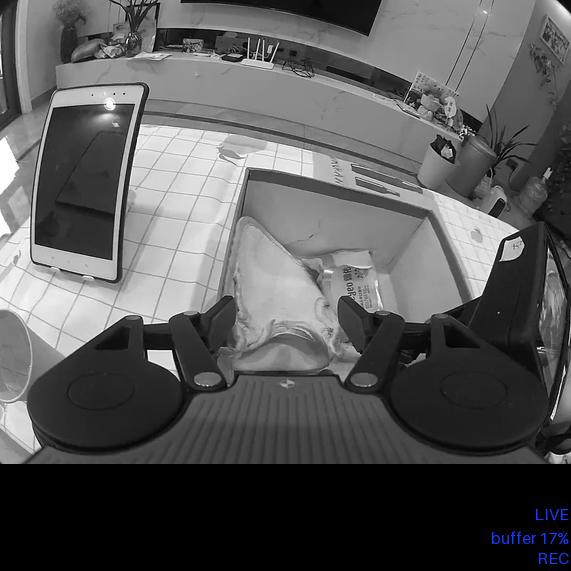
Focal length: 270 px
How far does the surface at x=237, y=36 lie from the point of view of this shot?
4.4 ft
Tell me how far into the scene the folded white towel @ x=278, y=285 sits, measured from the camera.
0.8 ft
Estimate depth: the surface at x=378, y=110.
4.7 ft
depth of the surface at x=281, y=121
5.0 ft
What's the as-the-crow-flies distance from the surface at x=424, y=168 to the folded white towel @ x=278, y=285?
4.9 ft
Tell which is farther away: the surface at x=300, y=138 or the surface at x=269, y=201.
The surface at x=300, y=138
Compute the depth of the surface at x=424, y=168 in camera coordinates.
4.5 ft
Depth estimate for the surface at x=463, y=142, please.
4.7 ft
